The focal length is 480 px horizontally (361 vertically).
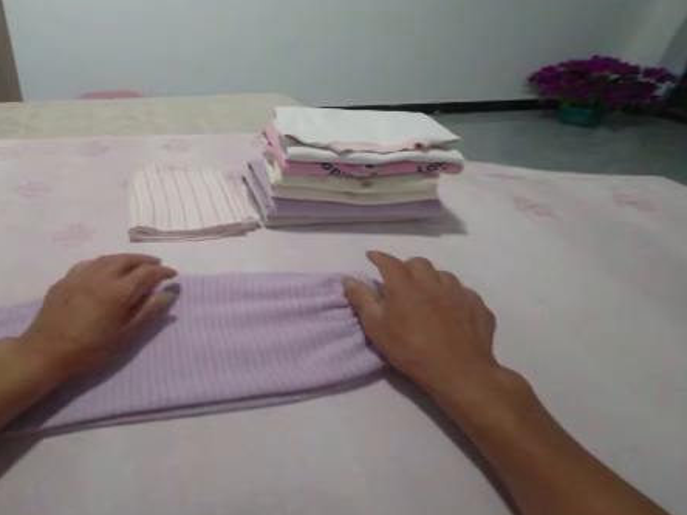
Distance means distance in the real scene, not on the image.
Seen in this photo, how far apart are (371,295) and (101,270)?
8.93 inches

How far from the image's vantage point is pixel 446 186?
78.6cm

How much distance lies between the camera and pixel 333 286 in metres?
0.503

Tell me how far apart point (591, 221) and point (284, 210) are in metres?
0.401

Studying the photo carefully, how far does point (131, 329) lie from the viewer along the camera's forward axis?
0.391m

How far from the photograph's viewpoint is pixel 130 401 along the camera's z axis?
37.8 centimetres

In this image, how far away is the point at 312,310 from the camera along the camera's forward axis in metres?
0.479

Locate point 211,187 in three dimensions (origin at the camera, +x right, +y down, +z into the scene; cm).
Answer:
(-16.2, -11.1, 60.9)

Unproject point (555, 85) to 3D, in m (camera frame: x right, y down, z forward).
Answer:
(0.952, -1.036, 2.397)

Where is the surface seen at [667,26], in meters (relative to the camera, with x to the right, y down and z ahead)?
(1.344, -1.294, 2.257)

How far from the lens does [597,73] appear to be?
2.383m

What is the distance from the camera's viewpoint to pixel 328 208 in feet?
1.943

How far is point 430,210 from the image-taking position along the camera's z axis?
0.644 metres

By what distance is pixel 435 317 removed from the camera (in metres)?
0.439

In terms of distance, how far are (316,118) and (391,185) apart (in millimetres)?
131

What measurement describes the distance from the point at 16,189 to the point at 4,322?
295 mm
